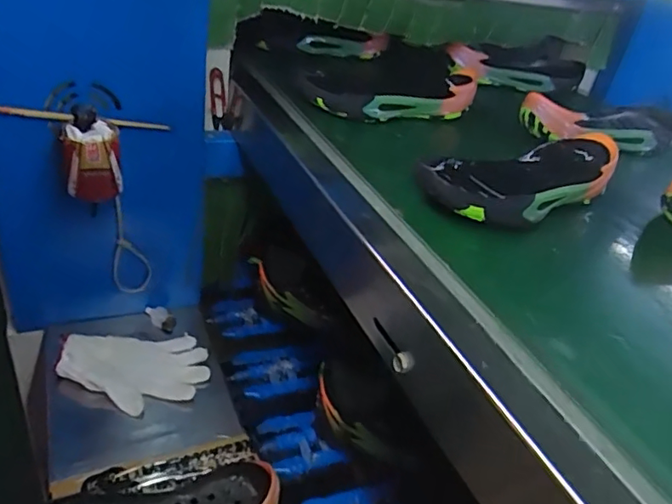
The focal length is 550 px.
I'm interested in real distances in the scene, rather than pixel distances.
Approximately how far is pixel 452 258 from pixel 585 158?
0.872 ft

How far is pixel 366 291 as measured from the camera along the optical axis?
0.49 m

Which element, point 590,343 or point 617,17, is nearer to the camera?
point 590,343

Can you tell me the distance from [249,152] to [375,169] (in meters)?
0.23

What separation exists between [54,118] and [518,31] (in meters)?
0.75

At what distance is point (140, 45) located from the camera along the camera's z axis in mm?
852

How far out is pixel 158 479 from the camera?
0.67 m

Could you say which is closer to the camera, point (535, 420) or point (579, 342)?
point (535, 420)

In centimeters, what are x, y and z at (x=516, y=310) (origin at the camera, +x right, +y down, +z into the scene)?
(14.8, 4.8, 45.1)

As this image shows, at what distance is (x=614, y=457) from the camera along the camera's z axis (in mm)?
329

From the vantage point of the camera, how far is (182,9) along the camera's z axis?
0.77m

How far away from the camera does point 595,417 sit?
357 mm

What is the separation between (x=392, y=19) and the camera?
0.85 metres

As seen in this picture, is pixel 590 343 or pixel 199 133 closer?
pixel 590 343

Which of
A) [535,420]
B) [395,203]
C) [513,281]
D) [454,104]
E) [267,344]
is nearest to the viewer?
[535,420]

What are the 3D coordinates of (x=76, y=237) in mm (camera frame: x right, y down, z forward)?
(-380, -21, 806)

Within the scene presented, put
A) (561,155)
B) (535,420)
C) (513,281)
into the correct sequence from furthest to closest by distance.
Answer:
(561,155) → (513,281) → (535,420)

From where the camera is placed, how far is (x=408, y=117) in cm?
76.4

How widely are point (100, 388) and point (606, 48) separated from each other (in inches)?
40.22

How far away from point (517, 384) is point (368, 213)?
22.3cm

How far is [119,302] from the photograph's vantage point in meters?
0.87

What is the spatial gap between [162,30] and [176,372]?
506mm

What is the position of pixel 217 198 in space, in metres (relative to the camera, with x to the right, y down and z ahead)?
(-0.194, -0.087, 0.899)
